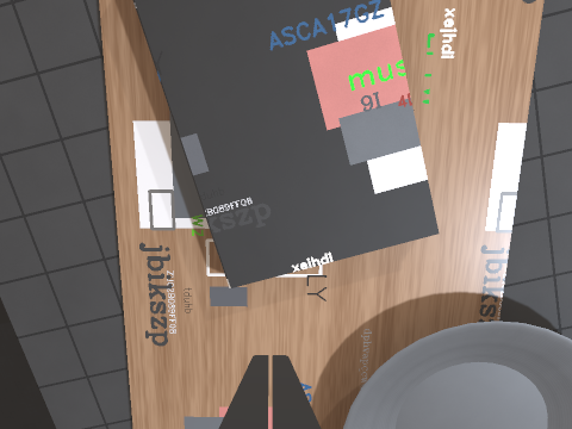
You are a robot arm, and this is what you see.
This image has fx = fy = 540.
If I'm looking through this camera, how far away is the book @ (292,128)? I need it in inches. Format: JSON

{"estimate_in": 11.5}

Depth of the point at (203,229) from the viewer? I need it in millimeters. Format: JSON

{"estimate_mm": 327}

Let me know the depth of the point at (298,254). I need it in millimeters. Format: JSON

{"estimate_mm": 314}

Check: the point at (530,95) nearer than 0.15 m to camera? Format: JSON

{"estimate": false}

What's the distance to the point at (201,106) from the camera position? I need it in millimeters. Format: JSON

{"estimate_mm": 288}

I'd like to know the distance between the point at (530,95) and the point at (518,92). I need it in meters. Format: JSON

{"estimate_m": 0.009}

